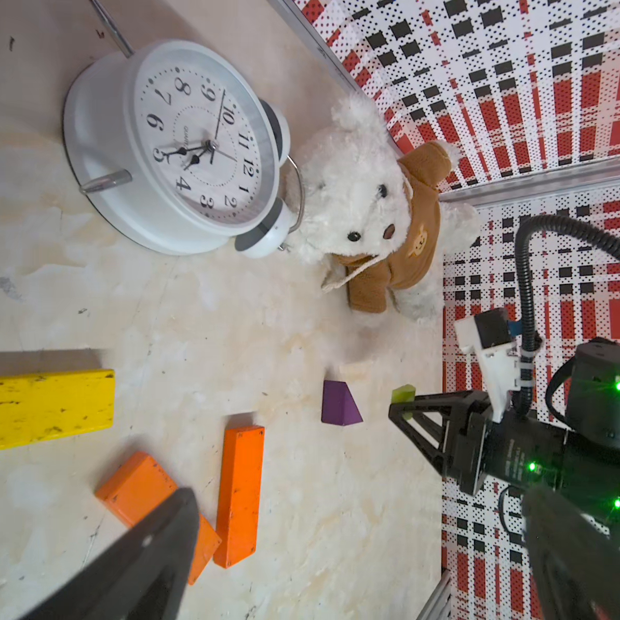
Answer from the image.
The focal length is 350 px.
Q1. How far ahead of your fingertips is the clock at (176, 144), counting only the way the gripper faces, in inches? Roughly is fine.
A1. 6 inches forward.

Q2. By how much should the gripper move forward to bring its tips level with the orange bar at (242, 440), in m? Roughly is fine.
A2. 0.13 meters along the approach axis.

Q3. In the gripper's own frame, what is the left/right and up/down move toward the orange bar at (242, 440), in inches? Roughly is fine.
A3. Move 3 inches left and 5 inches down.

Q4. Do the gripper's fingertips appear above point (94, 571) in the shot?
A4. Yes.

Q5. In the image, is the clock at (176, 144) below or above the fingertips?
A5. In the image, the clock at (176, 144) is above the fingertips.

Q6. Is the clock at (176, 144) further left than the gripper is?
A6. yes

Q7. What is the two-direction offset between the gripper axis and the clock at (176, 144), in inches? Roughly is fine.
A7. Go 4 inches left and 3 inches up.

